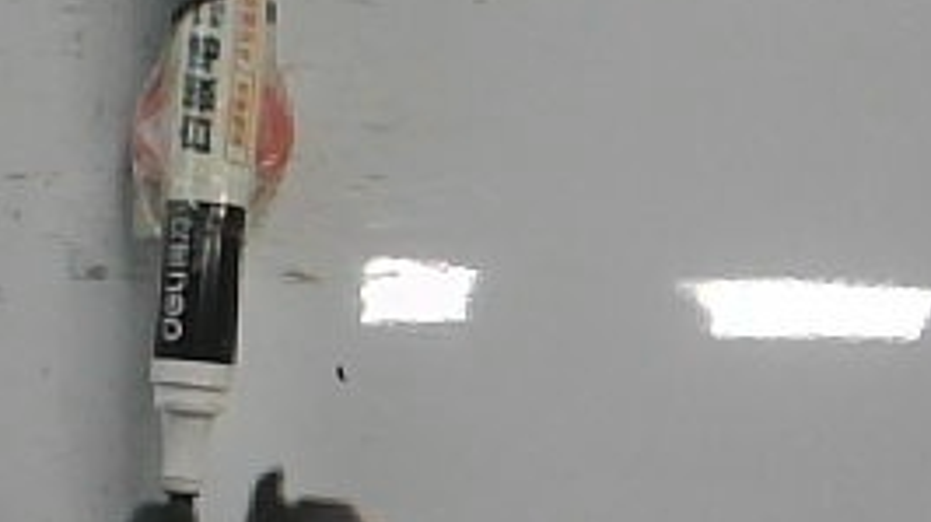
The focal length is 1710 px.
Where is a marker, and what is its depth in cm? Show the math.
Position in the image: (215, 99)
Edge pixels: (145, 115), (287, 139)
Span in pixels = sqrt((287 - 145)**2 + (139 - 115)**2) = 144 px
Actual span ~ 2.6 cm
Depth = focal length * actual span / span in pixels = 1710 * 2.6 / 144 = 30.9 cm
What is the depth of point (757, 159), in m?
0.328
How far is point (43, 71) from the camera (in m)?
0.330
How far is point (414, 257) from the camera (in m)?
0.327
